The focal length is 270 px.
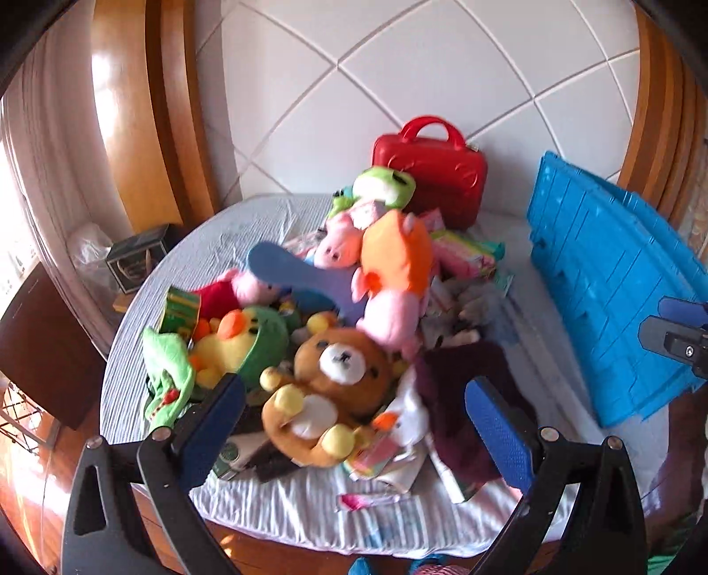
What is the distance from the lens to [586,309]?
1.181 feet

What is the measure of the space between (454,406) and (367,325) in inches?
5.65

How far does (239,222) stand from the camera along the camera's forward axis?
2.445ft

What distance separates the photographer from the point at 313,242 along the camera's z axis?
56.9cm

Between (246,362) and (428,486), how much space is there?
0.947 feet

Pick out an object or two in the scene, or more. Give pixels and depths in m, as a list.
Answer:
- red case [432,170]: 0.586 m
- brown bear [336,385]: 0.281 m

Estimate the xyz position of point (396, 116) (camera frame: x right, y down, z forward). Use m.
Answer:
(0.125, -0.536, 0.656)

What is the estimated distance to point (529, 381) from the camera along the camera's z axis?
1.296 feet

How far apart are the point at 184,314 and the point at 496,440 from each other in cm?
37.7

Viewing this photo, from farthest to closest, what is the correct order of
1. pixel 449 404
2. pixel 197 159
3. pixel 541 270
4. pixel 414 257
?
pixel 197 159
pixel 541 270
pixel 414 257
pixel 449 404

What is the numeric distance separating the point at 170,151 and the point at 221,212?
30.9 centimetres

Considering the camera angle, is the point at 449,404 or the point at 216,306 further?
the point at 216,306

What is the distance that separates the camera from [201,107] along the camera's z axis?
0.62 meters

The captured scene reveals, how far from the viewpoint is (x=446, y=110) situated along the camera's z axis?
61.9 cm

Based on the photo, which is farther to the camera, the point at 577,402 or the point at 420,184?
the point at 420,184

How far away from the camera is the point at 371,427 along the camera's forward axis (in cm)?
26.7

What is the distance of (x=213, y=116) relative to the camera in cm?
66.0

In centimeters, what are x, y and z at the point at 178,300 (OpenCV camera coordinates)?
(-23.7, 0.0, 31.5)
